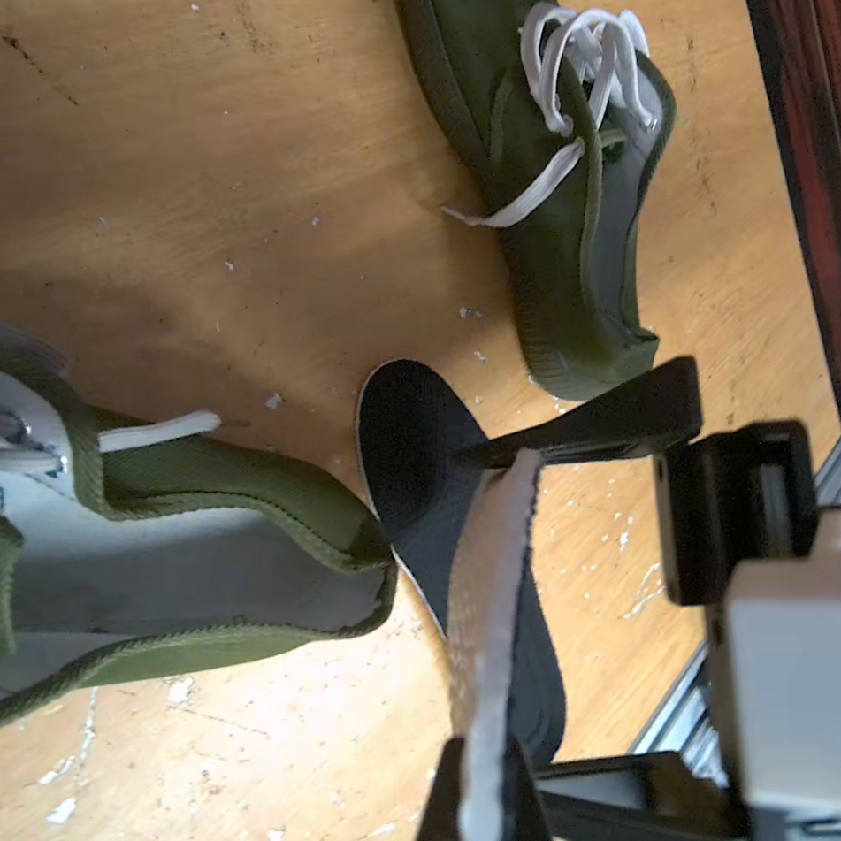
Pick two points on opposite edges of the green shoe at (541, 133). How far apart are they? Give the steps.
Actual size ≈ 11.1 cm
Opposite edges: (460, 155), (672, 100)
Apparent size = √((672 - 460)² + (155 - 100)²) = 219 px
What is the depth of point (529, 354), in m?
0.36
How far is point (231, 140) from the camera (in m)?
0.26
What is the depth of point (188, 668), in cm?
20.7
